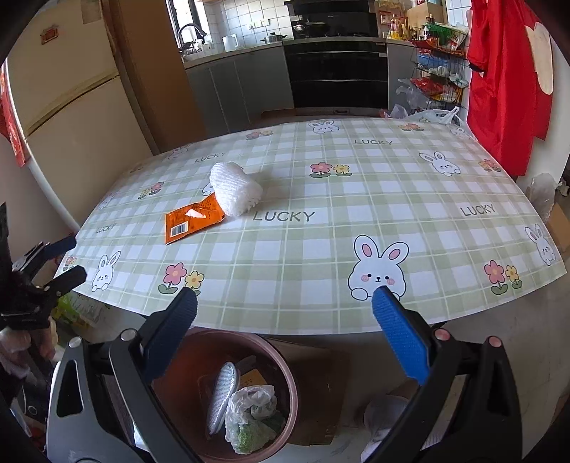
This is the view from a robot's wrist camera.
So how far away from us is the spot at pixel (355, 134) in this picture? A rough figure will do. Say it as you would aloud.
Fifty centimetres.
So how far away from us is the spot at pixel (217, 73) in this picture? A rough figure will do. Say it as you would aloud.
One hundred twenty centimetres.
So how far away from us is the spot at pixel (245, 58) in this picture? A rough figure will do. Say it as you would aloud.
One hundred forty-nine centimetres.
